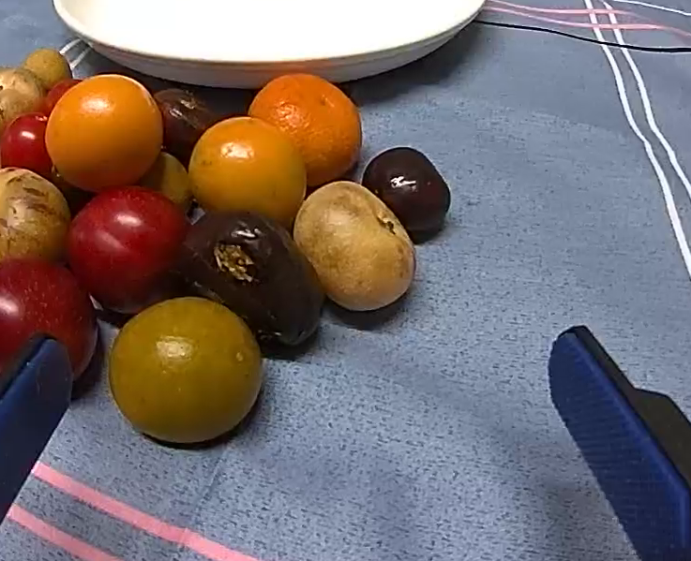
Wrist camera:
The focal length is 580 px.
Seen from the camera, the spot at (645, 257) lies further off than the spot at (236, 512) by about 6.7 cm.
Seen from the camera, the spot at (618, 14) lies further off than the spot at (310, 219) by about 14.6 cm.
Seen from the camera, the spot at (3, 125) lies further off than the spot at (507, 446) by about 5.8 cm.
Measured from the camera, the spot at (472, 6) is 25.9 cm away.
